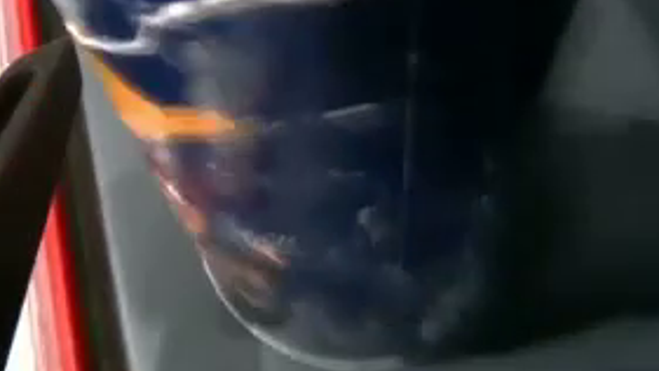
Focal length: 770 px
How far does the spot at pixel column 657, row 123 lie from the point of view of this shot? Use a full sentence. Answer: The picture puts the spot at pixel column 657, row 123 at a depth of 7.6 inches.
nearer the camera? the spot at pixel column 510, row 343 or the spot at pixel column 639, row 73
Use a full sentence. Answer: Of the spot at pixel column 510, row 343 and the spot at pixel column 639, row 73, the one in front from the camera's view is the spot at pixel column 510, row 343.
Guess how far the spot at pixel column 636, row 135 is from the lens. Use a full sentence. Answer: The spot at pixel column 636, row 135 is at a depth of 7.5 inches.
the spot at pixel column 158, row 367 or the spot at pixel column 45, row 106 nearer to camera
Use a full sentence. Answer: The spot at pixel column 158, row 367 and the spot at pixel column 45, row 106 differ in depth, and the closer of them is the spot at pixel column 45, row 106.
